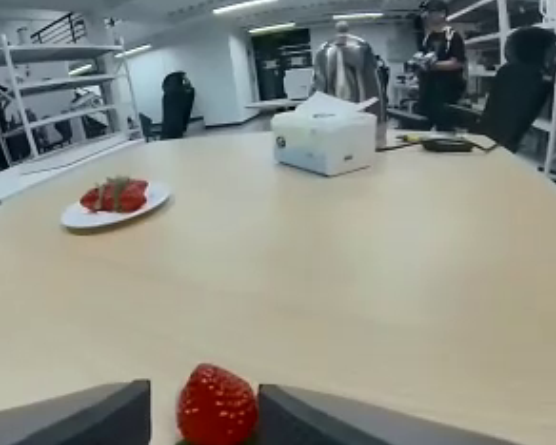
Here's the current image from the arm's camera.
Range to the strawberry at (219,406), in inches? Maybe 4 inches.
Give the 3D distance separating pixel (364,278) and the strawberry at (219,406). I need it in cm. The distance is about 13 centimeters.
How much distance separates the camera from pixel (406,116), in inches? That's 48 inches.
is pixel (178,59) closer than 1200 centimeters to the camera Yes.
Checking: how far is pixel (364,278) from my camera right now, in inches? It's roughly 8 inches from the lens.
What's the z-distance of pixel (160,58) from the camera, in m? That's 4.89 meters.
